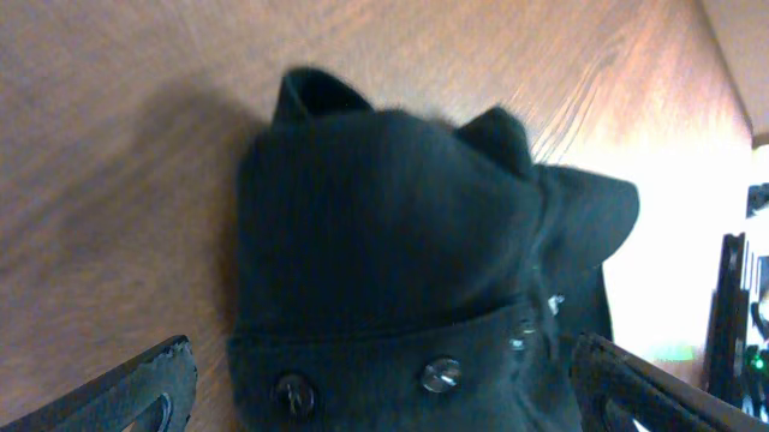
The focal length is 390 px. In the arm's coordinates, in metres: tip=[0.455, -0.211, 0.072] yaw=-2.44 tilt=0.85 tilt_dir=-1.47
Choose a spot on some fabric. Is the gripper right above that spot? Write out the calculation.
Fabric: at (417, 238)
Going straight down, the gripper lands at: (324, 342)
Gap right in the image ≈ 0.024 m
Gap up in the image ≈ 0.033 m
Image right, in the arm's axes = (cos(yaw), sin(yaw)) = (cos(-2.44), sin(-2.44)) = (-0.764, -0.645)
Image up, in the arm's axes = (-sin(yaw), cos(yaw)) = (0.645, -0.764)
Move = gap right × image right + gap up × image up = 0.024 × (-0.764, -0.645) + 0.033 × (0.645, -0.764) = (0.003, -0.041) m
Target = tip + move = (0.455, -0.211) + (0.003, -0.041) = (0.458, -0.252) m
Length of the move = √(0.003² + (-0.041)²) = 0.041 m
Lined up (within 0.02 m)? 0.041 ≥ 0.02, so no
